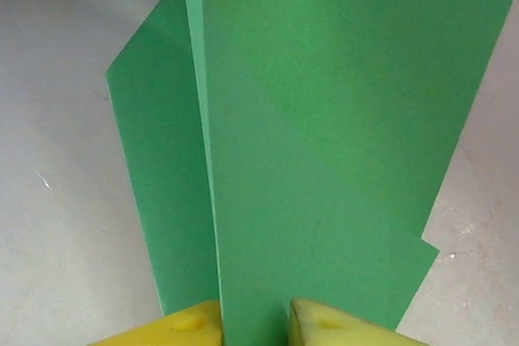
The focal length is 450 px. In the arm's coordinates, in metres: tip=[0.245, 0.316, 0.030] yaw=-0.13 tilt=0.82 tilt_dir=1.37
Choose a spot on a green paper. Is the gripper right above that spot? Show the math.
Green paper: at (151, 83)
Spot straight below the gripper: (262, 323)
Offset right in the image ~ -0.030 m
Offset up in the image ~ 0.064 m
Image right, in the arm's axes = (cos(yaw), sin(yaw)) = (cos(-0.13), sin(-0.13)) = (0.992, -0.130)
Image up, in the arm's axes = (-sin(yaw), cos(yaw)) = (0.130, 0.992)
Move = offset right * image right + offset up * image up = -0.030 * (0.992, -0.130) + 0.064 * (0.130, 0.992) = (-0.021, 0.067) m
Goal = tip + move = (0.245, 0.316) + (-0.021, 0.067) = (0.224, 0.383) m
Distance to move = sqrt((-0.021)**2 + 0.067**2) = 0.070 m
Lined up (within 0.02 m)? 0.070 >= 0.02, so no
